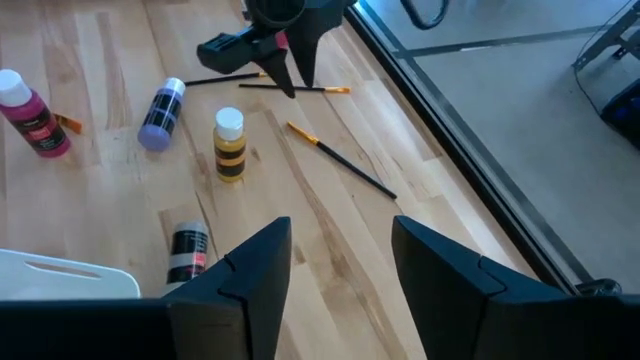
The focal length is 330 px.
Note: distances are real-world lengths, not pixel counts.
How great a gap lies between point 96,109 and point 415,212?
427 millimetres

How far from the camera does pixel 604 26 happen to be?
9.484 feet

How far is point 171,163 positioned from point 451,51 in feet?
7.467

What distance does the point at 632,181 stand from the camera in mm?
1863

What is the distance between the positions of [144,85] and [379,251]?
38.0 centimetres

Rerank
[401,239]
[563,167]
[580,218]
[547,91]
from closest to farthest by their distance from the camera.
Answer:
1. [401,239]
2. [580,218]
3. [563,167]
4. [547,91]

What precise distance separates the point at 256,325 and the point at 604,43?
10.146 ft

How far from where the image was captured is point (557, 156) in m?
1.849

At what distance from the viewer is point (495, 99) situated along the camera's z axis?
2018mm

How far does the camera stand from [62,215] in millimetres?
331

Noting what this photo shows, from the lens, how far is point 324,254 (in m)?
0.370

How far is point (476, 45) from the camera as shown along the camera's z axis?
2.313 metres

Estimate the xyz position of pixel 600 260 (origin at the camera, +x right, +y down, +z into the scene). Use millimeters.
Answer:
(1327, 393, 1517)

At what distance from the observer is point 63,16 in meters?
0.478

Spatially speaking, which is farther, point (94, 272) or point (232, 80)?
point (232, 80)

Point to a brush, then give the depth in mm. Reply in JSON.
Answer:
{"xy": [340, 159], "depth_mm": 441}

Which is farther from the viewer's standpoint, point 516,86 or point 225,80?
point 516,86

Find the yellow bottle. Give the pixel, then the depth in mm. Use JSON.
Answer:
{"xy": [230, 145], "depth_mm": 336}

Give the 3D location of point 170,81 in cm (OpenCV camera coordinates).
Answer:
(-19.0, -12.3, 41.6)
